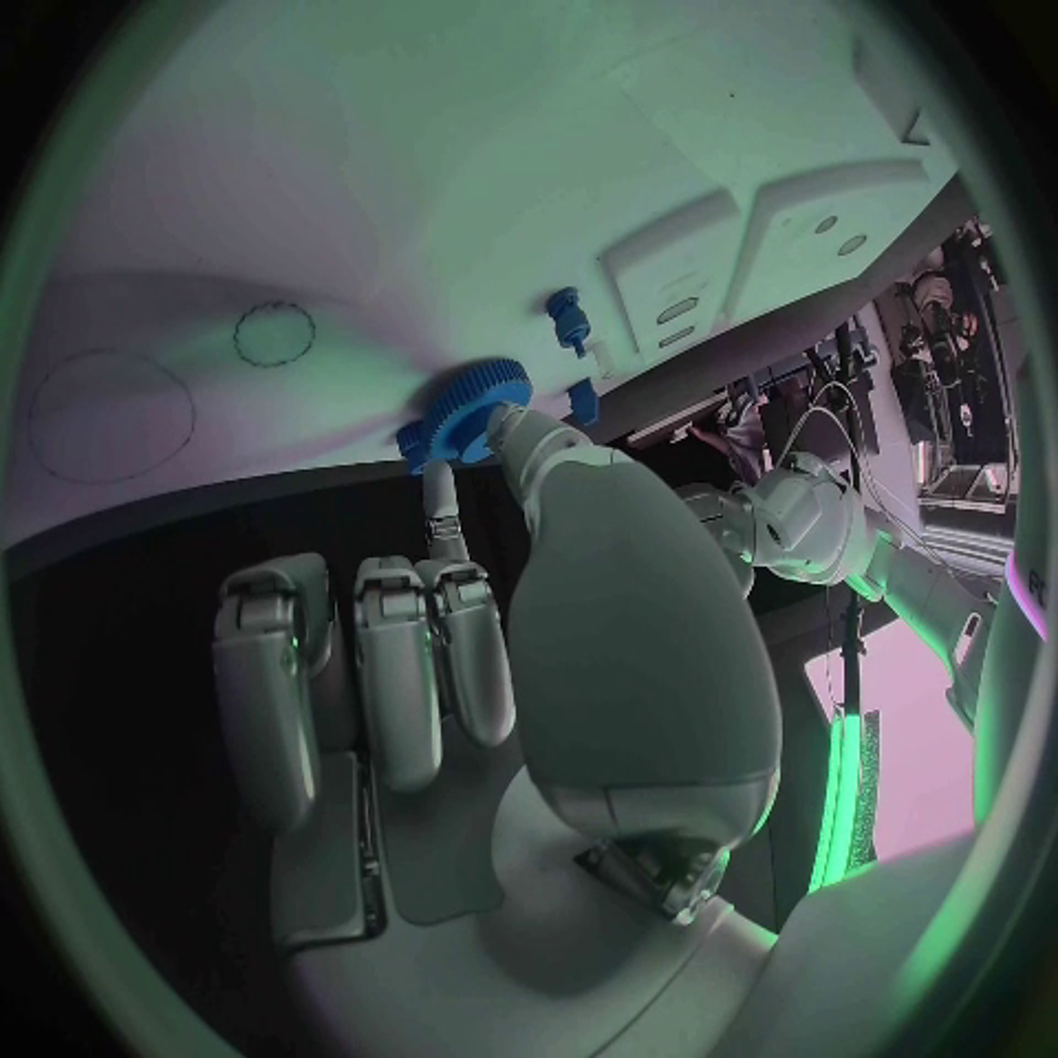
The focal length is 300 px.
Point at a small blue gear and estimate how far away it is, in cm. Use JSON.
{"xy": [457, 424], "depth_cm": 14.0}
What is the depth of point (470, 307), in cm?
9.2
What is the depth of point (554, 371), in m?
0.172
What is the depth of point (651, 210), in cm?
6.9
